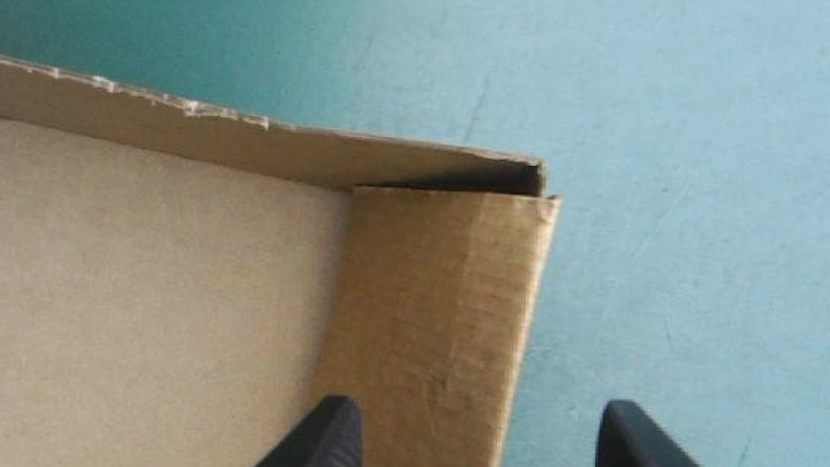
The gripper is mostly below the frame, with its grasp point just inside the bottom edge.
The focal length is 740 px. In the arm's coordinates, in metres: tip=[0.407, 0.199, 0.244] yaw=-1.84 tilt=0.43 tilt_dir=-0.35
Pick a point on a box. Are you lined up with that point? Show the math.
Box: pixel (443, 320)
Spot straight below the gripper: (464, 400)
Offset right in the image: about -0.007 m
Offset up in the image: about 0.020 m
Image right, in the arm's axes = (cos(yaw), sin(yaw)) = (cos(-1.84), sin(-1.84)) = (-0.266, -0.964)
Image up, in the arm's axes = (-sin(yaw), cos(yaw)) = (0.964, -0.266)
Move = offset right * image right + offset up * image up = -0.007 * (-0.266, -0.964) + 0.020 * (0.964, -0.266) = (0.021, 0.001) m
Goal = tip + move = (0.407, 0.199) + (0.021, 0.001) = (0.428, 0.200) m
Distance to move = sqrt(0.021^2 + 0.001^2) = 0.021 m
Lined up (within 0.02 m)? 0.021 >= 0.02, so no
